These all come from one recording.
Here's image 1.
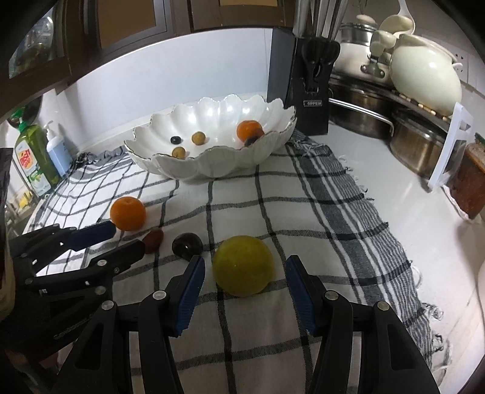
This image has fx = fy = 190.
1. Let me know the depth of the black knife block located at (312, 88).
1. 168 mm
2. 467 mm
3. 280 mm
3.
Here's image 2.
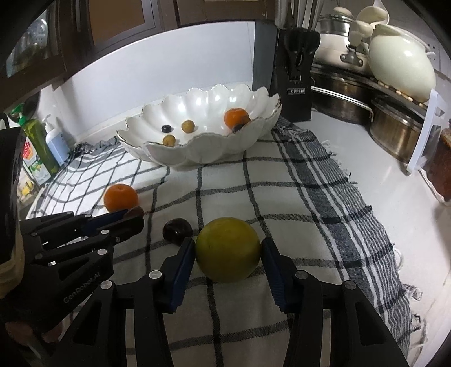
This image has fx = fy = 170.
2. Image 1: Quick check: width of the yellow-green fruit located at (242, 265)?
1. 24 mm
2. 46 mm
2.
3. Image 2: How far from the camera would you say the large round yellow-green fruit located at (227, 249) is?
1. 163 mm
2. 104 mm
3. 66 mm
2.
